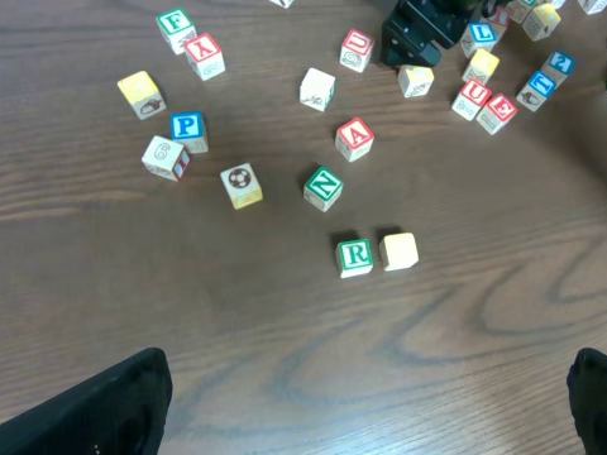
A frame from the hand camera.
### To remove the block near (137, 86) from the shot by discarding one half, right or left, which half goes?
left

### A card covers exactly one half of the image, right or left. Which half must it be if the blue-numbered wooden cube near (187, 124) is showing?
right

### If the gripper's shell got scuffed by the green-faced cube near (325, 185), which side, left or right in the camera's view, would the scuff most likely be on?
left

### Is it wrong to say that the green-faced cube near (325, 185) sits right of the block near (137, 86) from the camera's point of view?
no

